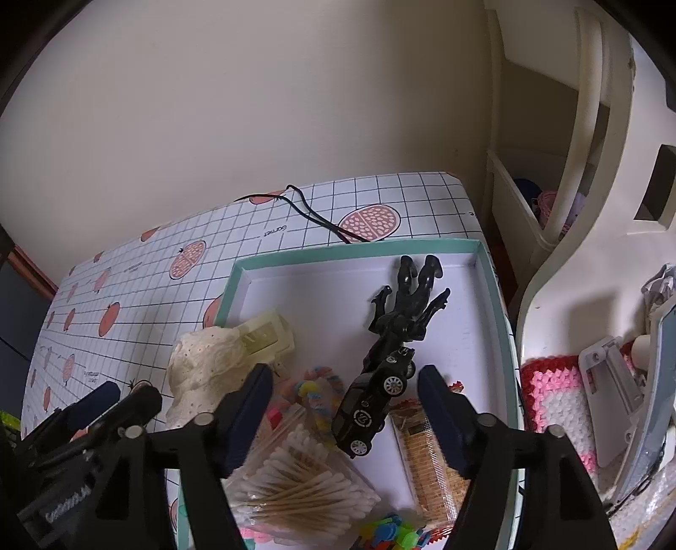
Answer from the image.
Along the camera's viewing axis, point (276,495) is 0.109 m out.
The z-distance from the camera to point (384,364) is 0.128 m.
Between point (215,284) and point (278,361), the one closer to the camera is point (278,361).
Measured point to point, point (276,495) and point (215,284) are 0.241 m apart.
